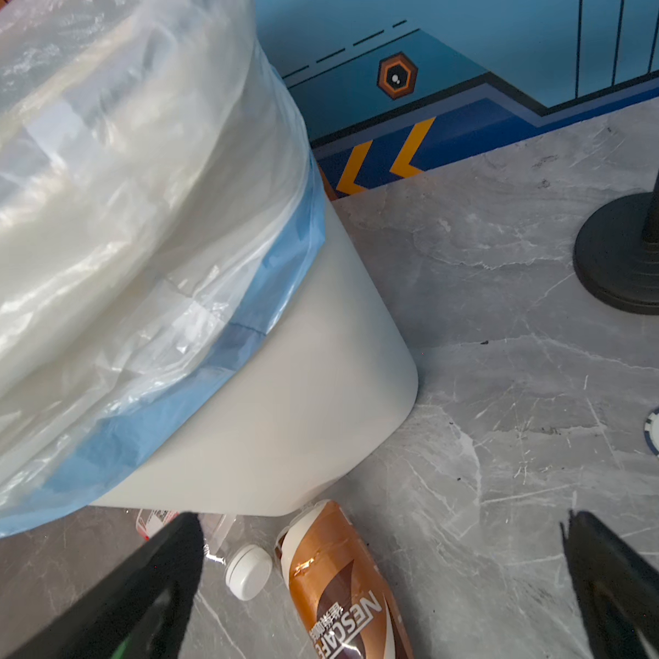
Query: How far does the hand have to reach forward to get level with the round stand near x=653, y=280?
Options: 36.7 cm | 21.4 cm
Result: 21.4 cm
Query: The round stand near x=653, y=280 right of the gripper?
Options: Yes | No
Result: Yes
